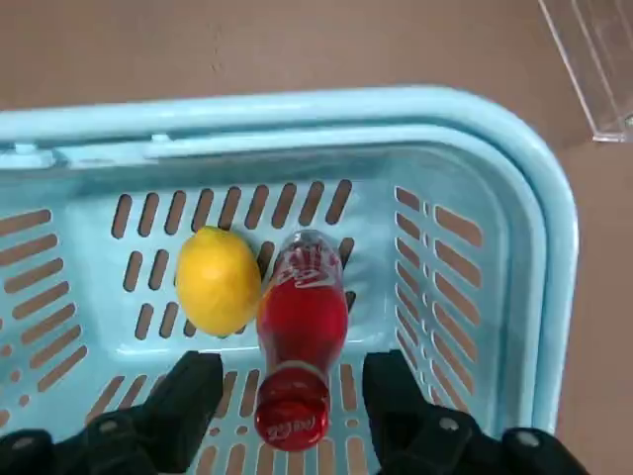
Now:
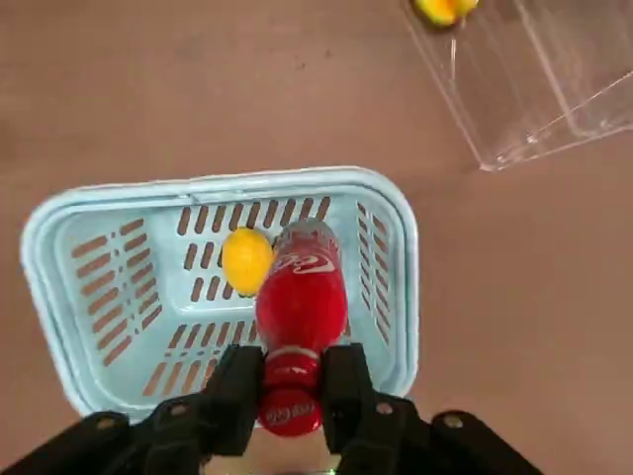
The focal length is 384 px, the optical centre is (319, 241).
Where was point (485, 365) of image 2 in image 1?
[574, 439]
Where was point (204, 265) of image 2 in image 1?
[154, 285]
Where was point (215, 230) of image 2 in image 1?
[169, 230]
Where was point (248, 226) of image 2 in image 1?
[221, 225]
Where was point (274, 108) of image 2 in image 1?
[264, 31]
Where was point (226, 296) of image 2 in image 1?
[187, 332]
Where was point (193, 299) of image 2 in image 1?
[138, 336]
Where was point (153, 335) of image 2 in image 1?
[61, 401]
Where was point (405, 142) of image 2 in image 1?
hidden
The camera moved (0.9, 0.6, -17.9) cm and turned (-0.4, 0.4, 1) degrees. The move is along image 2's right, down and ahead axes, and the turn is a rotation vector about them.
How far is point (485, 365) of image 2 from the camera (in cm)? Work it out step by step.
In image 1: (574, 439)
Lens distortion: small
Corrected for the turn = (574, 439) rotated by (0.4, -0.4, -1) degrees = (573, 430)
Shift in x = 573 - 485 = 88 px
Pixels from centre = 573 - 319 = 254 px
Depth = (focal length × move right - pixels from centre × move ahead) / shift = (384 × 0.9 - 254 × (-17.9)) / 88 = (345.6 - (-4546.6)) / 88 = 4892.2 / 88 = 55.6 cm
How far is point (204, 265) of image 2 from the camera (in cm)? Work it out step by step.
In image 1: (154, 285)
Lens distortion: small
Corrected for the turn = (154, 285) rotated by (0.4, -0.4, -1) degrees = (152, 285)
Shift in x = 152 - 204 = -52 px
Pixels from centre = 152 - 319 = -167 px
Depth = (focal length × move right - pixels from centre × move ahead) / shift = (384 × 0.9 - (-167) × (-17.9)) / (-52) = (345.6 - 2989.3) / (-52) = -2643.7 / (-52) = 50.8 cm
